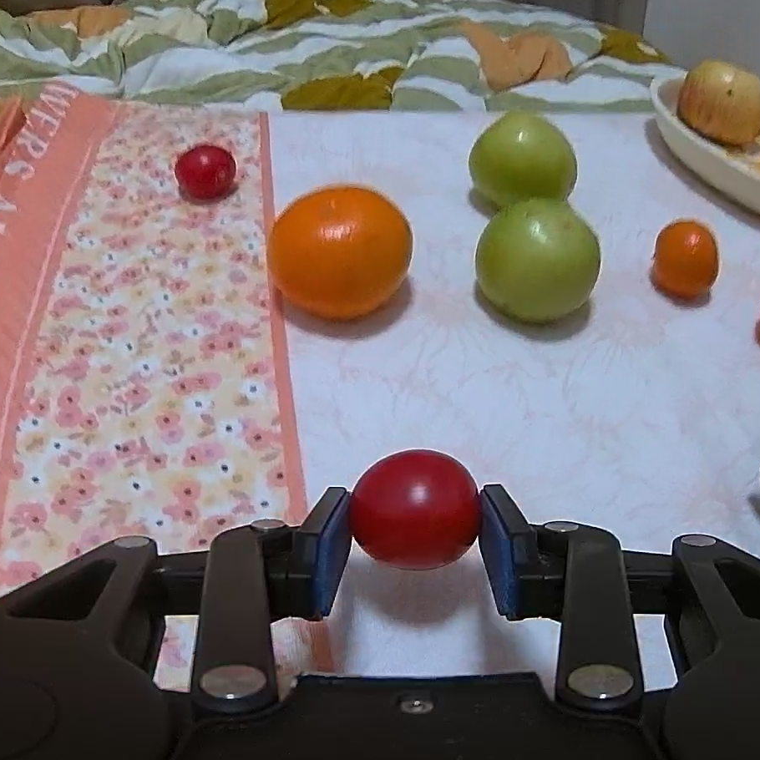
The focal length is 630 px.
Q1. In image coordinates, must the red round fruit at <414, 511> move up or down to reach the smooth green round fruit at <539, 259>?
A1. up

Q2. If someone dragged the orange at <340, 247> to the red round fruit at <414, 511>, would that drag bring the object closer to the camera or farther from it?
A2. closer

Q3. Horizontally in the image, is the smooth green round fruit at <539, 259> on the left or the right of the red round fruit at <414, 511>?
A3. right

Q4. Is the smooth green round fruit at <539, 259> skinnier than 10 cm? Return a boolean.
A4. true

